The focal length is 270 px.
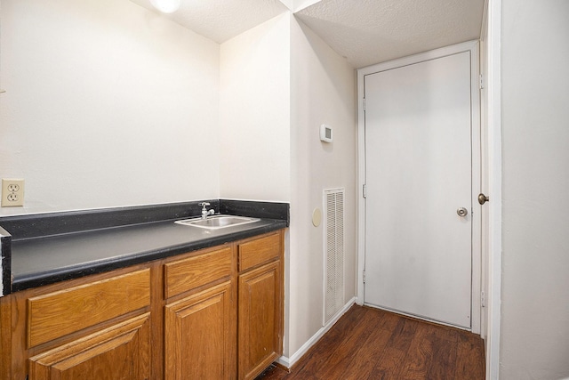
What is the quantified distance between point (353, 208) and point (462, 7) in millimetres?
1645

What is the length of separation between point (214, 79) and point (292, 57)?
66cm

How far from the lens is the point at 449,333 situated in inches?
80.2

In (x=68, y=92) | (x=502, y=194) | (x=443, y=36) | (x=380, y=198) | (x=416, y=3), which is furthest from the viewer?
(x=380, y=198)

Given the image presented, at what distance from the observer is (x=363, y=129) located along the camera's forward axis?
2527 mm

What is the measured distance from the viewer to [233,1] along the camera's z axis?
5.14 feet

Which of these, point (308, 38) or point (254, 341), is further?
point (308, 38)

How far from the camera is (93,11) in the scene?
139 centimetres

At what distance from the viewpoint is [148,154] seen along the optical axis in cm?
163

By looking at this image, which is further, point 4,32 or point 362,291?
point 362,291

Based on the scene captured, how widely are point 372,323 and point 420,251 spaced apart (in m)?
0.72

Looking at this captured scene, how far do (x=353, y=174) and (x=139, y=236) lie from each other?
74.2 inches

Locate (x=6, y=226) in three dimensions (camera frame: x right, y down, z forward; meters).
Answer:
(-1.17, 0.15, 1.12)

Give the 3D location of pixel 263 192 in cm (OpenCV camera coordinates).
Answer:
(-14, 2, 182)

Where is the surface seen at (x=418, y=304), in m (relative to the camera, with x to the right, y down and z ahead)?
(1.14, 0.97, 2.26)

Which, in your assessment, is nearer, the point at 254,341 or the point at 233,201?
the point at 254,341

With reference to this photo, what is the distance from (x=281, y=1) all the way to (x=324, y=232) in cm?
157

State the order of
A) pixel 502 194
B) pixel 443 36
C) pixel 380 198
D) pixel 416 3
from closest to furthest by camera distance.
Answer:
pixel 502 194
pixel 416 3
pixel 443 36
pixel 380 198

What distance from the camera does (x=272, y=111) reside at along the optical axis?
175 cm

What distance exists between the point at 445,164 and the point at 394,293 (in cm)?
119

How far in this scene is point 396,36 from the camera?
2.00 m

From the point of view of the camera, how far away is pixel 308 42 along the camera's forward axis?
1881mm

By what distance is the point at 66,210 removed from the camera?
130 cm
